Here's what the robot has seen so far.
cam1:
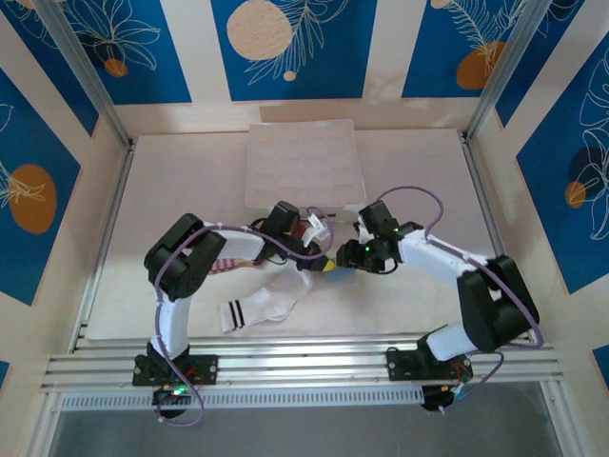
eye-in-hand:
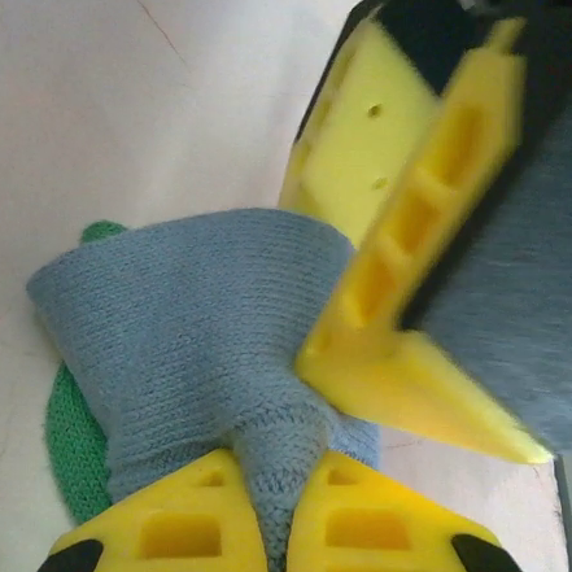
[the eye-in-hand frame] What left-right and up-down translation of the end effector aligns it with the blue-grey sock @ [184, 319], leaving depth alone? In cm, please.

Left by 1.7 centimeters; up by 2.6 centimeters.

